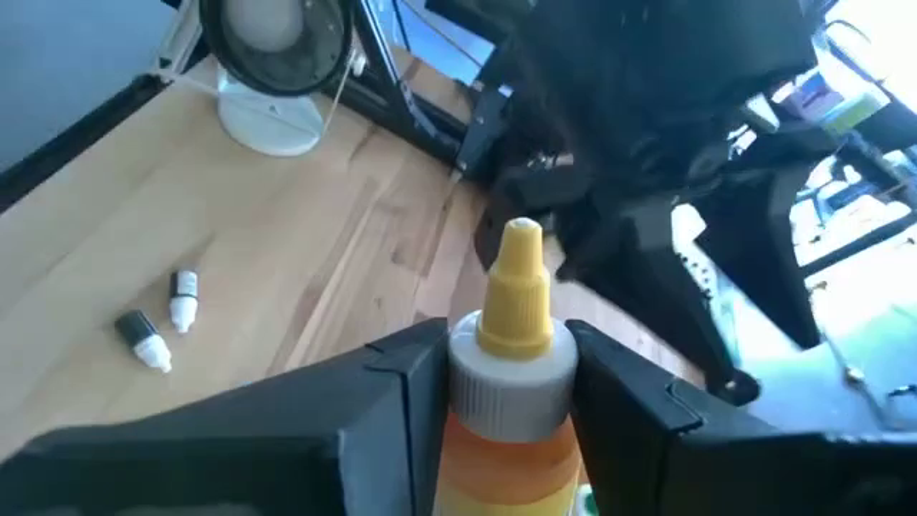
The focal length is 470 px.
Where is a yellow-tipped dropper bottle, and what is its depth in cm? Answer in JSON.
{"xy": [510, 453], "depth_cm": 9.2}
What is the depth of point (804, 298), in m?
0.194
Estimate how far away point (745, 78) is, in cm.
16.1
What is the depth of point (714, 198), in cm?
22.1
